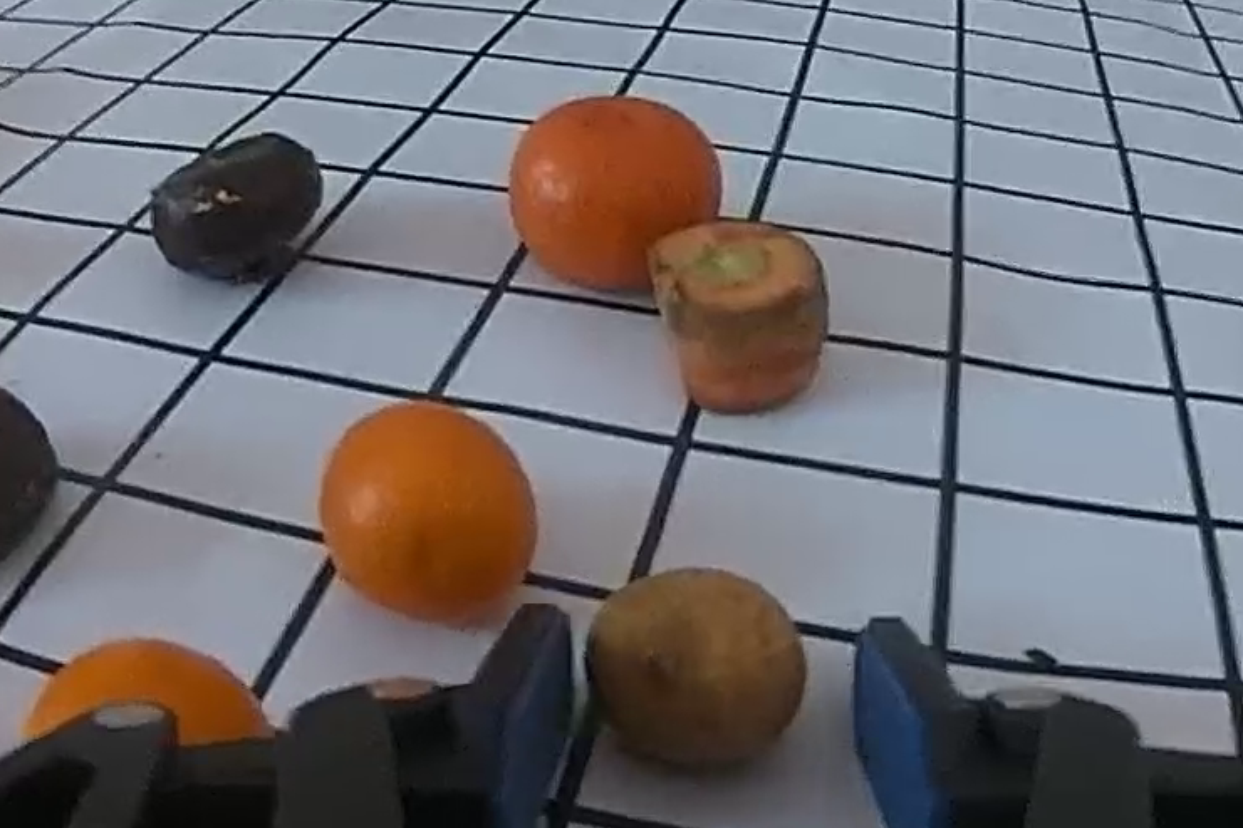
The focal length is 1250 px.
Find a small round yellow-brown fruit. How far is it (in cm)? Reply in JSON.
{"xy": [693, 657], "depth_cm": 15.0}
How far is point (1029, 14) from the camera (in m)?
0.430
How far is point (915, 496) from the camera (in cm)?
21.1
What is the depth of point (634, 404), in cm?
22.7
